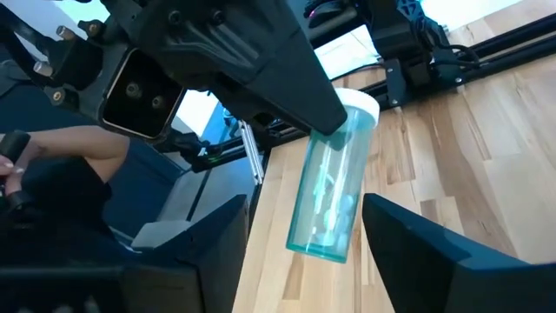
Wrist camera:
Quick one: in the hand's frame, is the white cap up or down from the tool line, and how far?
[1] up: 37 millimeters
[2] down: 37 millimeters
Answer: 1
How far does the camera sit from the white cap?
[1] 67 millimeters
[2] 115 millimeters
[3] 337 millimeters
[4] 197 millimeters
Answer: 2
pointing at the bottle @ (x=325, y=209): required horizontal and vertical move
Answer in mm. Roughly is fine.
Answer: right: 6 millimeters, then down: 2 millimeters
I want to know how far the bottle is from the camera.
[1] 494 millimeters
[2] 231 millimeters
[3] 108 millimeters
[4] 50 millimeters
Answer: 3
